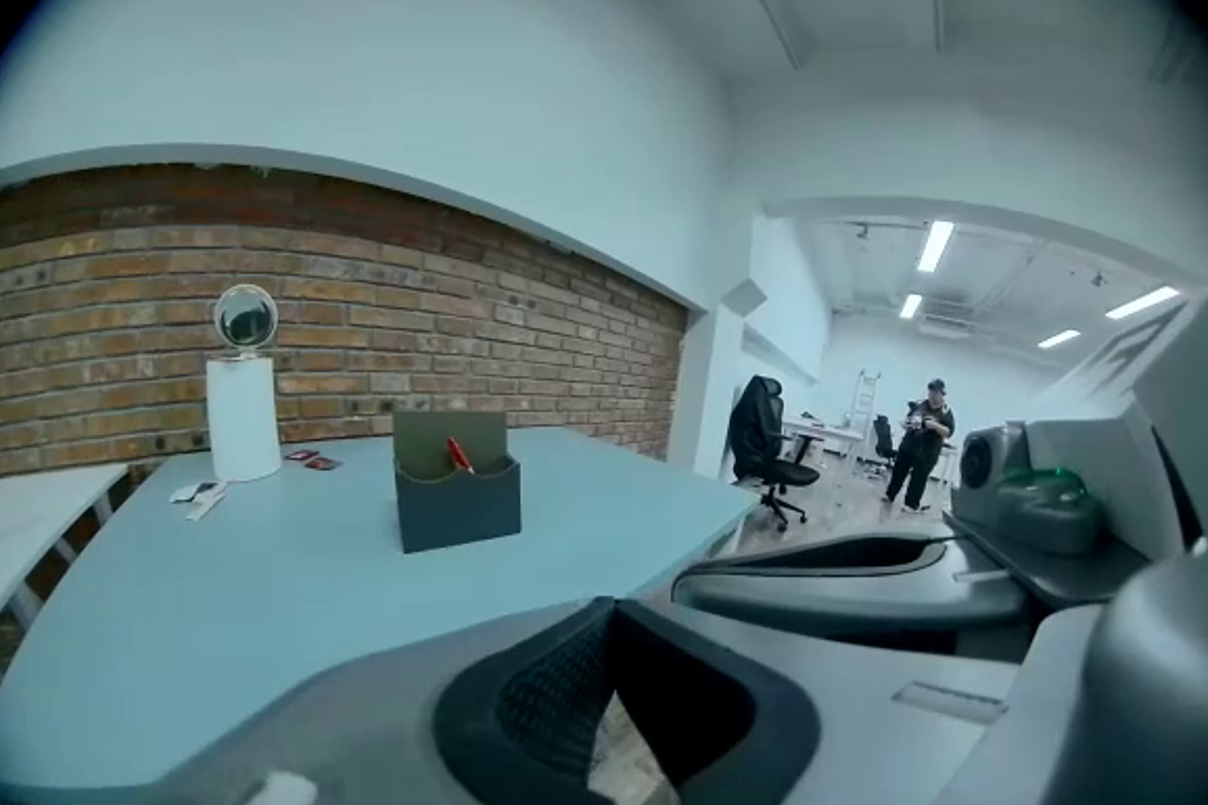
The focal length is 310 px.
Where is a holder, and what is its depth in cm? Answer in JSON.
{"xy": [456, 488], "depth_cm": 35.5}
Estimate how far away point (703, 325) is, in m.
1.642
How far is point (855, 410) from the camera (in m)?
5.043
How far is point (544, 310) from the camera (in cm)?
103.3
